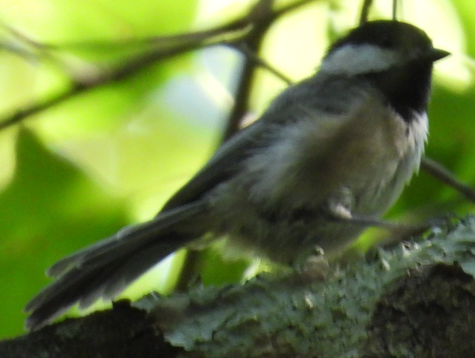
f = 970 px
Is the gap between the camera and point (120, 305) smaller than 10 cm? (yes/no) no
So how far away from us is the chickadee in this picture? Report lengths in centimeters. around 23.6 cm
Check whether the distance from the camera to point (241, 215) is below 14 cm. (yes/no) no
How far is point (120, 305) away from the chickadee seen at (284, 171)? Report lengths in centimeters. around 6.0 cm
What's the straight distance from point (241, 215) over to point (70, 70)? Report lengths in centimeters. around 6.1 cm
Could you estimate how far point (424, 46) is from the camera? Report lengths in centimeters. around 25.7 cm
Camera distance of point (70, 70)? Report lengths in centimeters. around 25.7 cm
